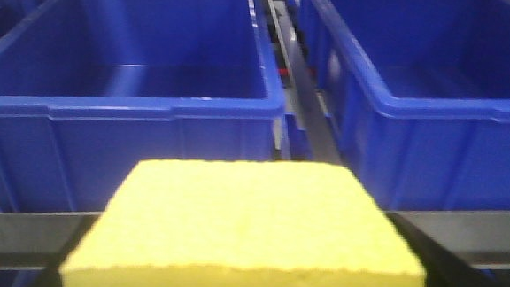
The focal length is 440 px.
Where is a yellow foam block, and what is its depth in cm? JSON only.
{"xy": [240, 237], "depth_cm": 7.9}
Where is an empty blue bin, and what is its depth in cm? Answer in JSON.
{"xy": [126, 109], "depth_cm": 44.6}
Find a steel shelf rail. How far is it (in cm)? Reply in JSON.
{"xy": [10, 237], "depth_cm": 53.6}
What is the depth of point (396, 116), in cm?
46.6
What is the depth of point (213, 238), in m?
0.079
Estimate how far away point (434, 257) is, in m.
0.093
